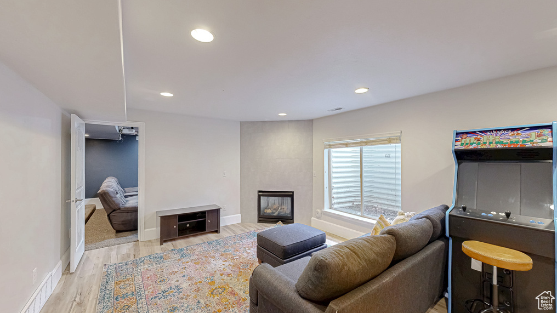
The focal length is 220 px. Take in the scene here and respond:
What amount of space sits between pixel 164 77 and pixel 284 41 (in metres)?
1.40

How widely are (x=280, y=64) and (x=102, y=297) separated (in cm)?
289

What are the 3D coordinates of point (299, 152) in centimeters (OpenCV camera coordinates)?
(45, -9, 472)

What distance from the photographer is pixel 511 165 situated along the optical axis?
2.03 metres

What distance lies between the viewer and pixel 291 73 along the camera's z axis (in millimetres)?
2192

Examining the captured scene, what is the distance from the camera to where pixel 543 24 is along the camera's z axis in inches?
55.1

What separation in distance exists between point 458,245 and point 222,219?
152 inches

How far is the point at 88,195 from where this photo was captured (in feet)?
22.2

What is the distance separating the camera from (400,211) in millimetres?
2612

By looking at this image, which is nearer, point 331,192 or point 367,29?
point 367,29

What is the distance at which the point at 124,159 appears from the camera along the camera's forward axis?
7.20 m

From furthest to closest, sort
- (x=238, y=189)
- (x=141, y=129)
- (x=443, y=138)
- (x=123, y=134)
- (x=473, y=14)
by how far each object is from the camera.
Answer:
(x=123, y=134) → (x=238, y=189) → (x=141, y=129) → (x=443, y=138) → (x=473, y=14)

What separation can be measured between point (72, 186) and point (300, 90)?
3.02 meters

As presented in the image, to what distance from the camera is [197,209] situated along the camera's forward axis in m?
4.10

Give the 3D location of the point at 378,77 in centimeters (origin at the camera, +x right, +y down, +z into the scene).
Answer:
(105, -82, 231)

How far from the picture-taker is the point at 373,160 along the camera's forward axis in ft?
12.3

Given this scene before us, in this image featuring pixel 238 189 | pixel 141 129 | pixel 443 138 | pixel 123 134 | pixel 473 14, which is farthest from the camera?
pixel 123 134

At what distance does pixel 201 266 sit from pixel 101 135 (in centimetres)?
574

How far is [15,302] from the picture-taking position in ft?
5.51

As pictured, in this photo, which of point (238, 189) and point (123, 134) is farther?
point (123, 134)

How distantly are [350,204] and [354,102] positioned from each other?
190cm

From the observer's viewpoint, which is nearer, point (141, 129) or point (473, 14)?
point (473, 14)

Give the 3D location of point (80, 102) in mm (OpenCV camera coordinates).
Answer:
(-2169, -590, 2435)
